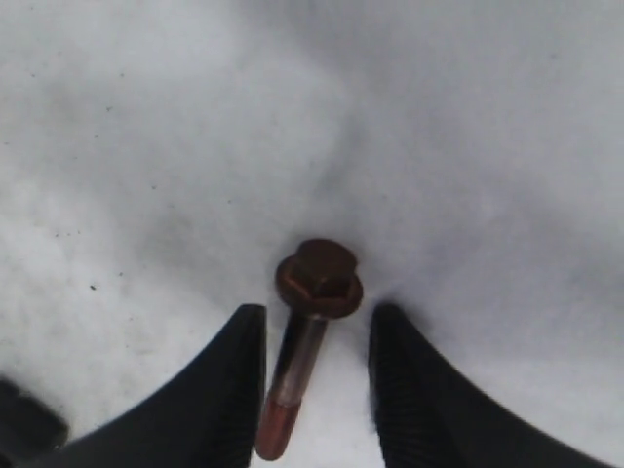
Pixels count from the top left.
(1) Report the depth value at the rusty brown hex-headed bolt seen at (304,341). Reply in plain English.
Solution: From the lens, the rusty brown hex-headed bolt seen at (304,341) is about 4.4 in away.
(2) Distance from the rusty brown hex-headed bolt seen at (304,341) to pixel (440,99)? Reply in plain English.
Solution: distance from pixel (440,99) to the rusty brown hex-headed bolt seen at (304,341) is roughly 2.4 in
(3) How far do you reckon the white bench seen at (468,146) is from pixel (484,114)? Reply in plain English.
Solution: Straight-line distance, the white bench seen at (468,146) to pixel (484,114): 0.3 in.
(4) Is the white bench seen at (468,146) located more distant from the camera compared to pixel (263,239)?
Solution: No.
(5) I need to know: is pixel (52,194) over 2 in from the camera?
Solution: Yes.
(6) what is distance of pixel (484,114) to the camera
Reply in plain English.
Solution: The camera sees pixel (484,114) at a depth of 3.6 in.
(7) Judging from the image, how far is pixel (52,194) from pixel (101,28)? Reply in plain English.
Solution: The vector from pixel (52,194) to pixel (101,28) has a length of 1.9 in.
